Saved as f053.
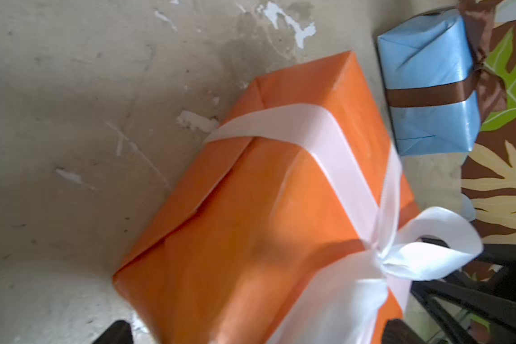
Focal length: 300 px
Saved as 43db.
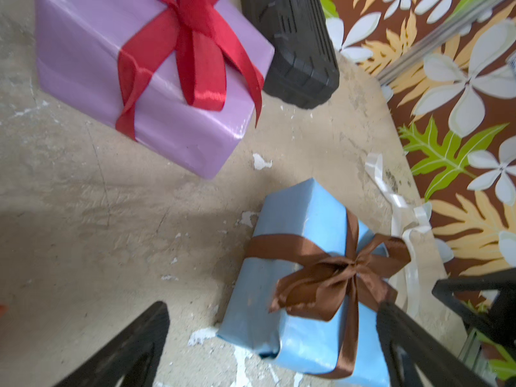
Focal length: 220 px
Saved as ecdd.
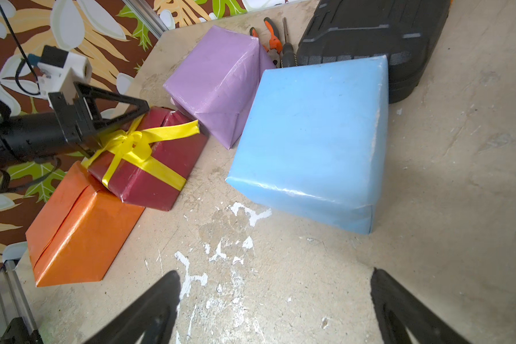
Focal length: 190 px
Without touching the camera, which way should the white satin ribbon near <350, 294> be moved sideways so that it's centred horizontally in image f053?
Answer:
left
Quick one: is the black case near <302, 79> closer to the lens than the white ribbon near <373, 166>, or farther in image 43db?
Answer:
closer
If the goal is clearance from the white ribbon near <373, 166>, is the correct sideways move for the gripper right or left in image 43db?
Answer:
left
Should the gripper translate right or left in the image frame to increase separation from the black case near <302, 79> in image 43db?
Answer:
left
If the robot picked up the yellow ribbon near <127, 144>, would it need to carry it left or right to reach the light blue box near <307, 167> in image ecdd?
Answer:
right
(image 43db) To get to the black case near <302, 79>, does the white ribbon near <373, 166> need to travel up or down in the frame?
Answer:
up
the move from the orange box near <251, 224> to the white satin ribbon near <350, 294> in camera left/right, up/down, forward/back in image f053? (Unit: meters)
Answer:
right 0.034 metres / down 0.024 metres / forward 0.005 metres
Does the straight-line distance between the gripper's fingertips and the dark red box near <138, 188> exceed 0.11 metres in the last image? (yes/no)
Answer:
yes
